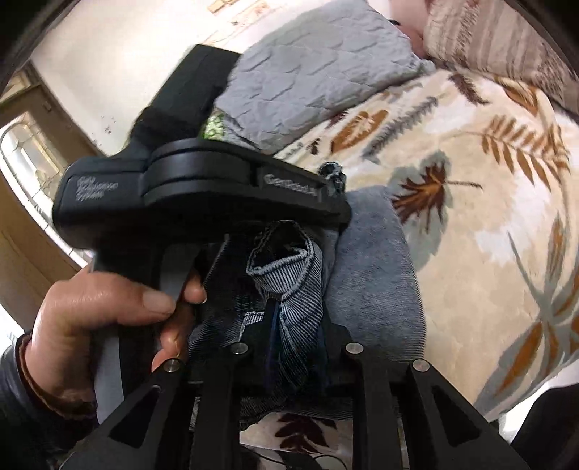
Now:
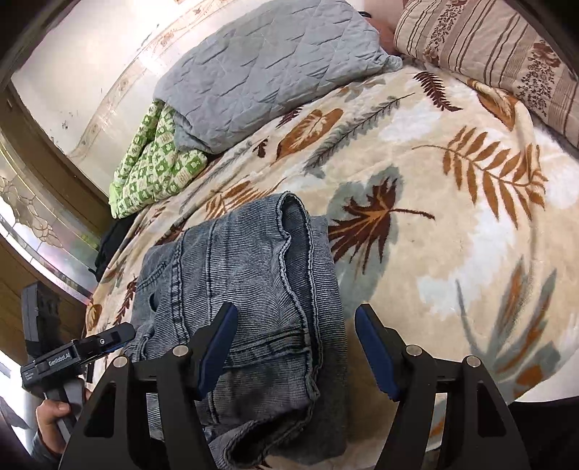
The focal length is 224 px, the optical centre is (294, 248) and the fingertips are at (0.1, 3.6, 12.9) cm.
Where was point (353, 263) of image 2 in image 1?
[417, 225]
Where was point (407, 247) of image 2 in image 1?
[462, 209]
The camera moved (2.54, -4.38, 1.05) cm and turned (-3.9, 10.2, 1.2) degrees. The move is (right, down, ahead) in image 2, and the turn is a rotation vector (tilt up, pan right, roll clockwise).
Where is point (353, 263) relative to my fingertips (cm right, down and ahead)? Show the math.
In image 1: (417, 225)
Lens distortion: large, but it mostly cancels out here
With the camera's turn undone = (417, 225) rotated by (3.9, -10.2, -1.2) degrees = (369, 210)
Shift in y = 210 − 263 = -53 px
Pixels from centre = 210 − 248 = -38 px
Depth = (focal length × move down − pixels from centre × move ahead) / shift = (224 × (-4.38) − (-38) × 1.05) / (-53) = (-981.12 − (-39.9)) / (-53) = -941.22 / (-53) = 17.8 cm
Right of the camera = (x − centre x) × depth / focal length = (353 − 294) × 17.8 / 224 = 4.7 cm
Down from the camera = (y − centre y) × depth / focal length = (263 − 248) × 17.8 / 224 = 1.2 cm
Offset = (right, down, depth) − fingertips = (4.7, 1.2, 17.8) − (0.1, 3.6, 12.9) = (4.6, -2.4, 4.9) cm
Would closing now pinch that exact spot? no
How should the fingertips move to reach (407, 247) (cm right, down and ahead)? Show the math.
In image 1: (462, 209)
Lens distortion: too large to triangulate
Estimated depth ≈ 15.3 cm
Right of the camera ≈ 8.6 cm
Down from the camera ≈ -0.1 cm
Offset = (right, down, depth) − fingertips = (8.6, -0.1, 15.3) − (0.1, 3.6, 12.9) = (8.5, -3.7, 2.4) cm
Would closing now pinch that exact spot? no
